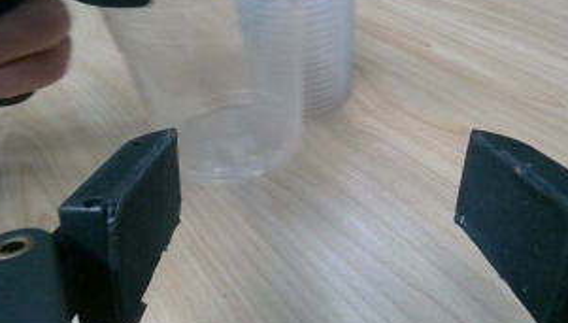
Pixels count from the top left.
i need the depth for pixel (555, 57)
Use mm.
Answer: 286
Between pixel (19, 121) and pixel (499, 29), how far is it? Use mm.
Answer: 363
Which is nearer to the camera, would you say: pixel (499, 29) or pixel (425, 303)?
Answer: pixel (425, 303)
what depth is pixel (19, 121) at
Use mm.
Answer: 281
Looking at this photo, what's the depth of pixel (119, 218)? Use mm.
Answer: 68
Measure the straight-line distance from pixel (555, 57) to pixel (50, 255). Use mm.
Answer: 331
